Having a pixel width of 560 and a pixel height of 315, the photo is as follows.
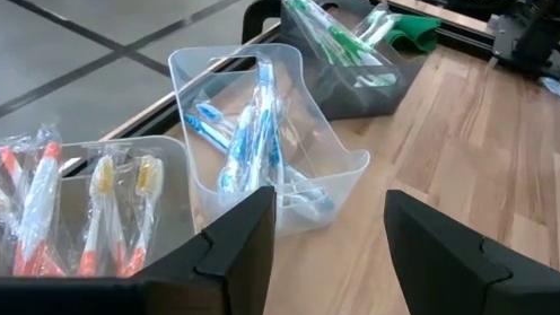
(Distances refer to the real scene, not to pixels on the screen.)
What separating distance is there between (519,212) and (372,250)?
180 millimetres

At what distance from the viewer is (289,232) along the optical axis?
1.054 ft

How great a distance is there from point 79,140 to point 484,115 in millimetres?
1530

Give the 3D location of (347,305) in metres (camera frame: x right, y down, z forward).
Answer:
(0.053, 0.116, 0.286)

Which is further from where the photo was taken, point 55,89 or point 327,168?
point 55,89

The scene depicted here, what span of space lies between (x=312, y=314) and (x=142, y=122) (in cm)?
24.9

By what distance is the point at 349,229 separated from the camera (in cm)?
33.7

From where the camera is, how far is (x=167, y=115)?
15.45 inches

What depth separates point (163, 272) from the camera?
6.3 centimetres

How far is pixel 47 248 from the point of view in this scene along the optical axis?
0.727 feet

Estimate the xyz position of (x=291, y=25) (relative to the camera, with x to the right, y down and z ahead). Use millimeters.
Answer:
(16, -175, 479)

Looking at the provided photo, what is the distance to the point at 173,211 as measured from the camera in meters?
0.260

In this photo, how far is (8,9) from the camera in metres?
2.272

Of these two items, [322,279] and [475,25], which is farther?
[475,25]

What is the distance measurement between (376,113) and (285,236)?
221mm

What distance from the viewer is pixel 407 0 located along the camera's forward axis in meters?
0.759

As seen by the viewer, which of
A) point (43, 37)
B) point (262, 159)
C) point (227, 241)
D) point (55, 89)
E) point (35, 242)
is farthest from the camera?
point (43, 37)

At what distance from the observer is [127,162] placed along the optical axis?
0.263 m

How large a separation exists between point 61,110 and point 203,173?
5.240 ft

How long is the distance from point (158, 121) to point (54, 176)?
162mm

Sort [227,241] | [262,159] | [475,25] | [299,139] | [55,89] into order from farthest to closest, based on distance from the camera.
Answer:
1. [55,89]
2. [475,25]
3. [299,139]
4. [262,159]
5. [227,241]

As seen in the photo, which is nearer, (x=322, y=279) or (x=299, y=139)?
(x=322, y=279)

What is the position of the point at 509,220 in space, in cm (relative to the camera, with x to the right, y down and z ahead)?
(23.6, 6.5, 36.3)
